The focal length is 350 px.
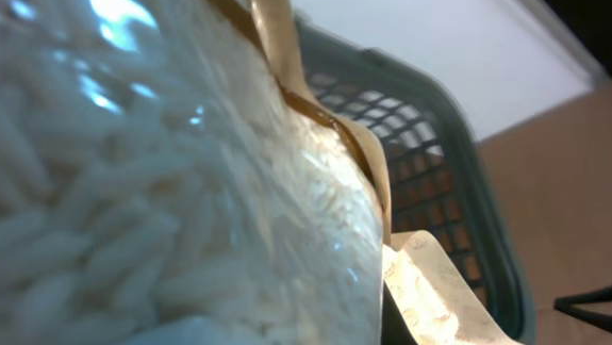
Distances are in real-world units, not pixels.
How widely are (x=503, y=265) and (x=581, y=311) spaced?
12.9 cm

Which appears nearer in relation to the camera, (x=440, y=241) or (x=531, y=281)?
(x=440, y=241)

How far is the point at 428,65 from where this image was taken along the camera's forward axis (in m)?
0.578

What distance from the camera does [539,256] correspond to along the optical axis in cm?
75.7

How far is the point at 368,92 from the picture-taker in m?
0.394

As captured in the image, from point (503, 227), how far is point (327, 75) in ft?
0.837

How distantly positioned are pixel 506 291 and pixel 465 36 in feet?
1.215

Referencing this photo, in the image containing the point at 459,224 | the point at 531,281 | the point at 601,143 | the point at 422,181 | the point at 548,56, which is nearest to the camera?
the point at 459,224

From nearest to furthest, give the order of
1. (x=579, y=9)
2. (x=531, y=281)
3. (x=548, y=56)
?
1. (x=579, y=9)
2. (x=548, y=56)
3. (x=531, y=281)

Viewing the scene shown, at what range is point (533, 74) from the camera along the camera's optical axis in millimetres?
654

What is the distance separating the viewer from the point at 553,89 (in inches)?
28.66

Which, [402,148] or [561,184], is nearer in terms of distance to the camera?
[402,148]

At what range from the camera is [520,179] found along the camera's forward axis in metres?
0.812

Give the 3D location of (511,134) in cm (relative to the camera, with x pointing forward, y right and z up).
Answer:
(84.9, 50.1, 9.2)

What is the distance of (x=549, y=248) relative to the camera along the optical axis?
0.743 metres

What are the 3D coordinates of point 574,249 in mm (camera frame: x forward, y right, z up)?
(711, 547, -158)

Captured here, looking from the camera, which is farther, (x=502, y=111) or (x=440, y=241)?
(x=502, y=111)

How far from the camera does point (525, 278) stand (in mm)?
369

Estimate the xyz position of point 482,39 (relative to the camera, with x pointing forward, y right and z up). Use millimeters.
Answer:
(540, 275, 207)

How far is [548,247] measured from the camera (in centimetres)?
74.6

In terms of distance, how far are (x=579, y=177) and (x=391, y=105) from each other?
0.561 metres

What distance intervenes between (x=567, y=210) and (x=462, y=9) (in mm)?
522

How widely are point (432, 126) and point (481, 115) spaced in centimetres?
41.1
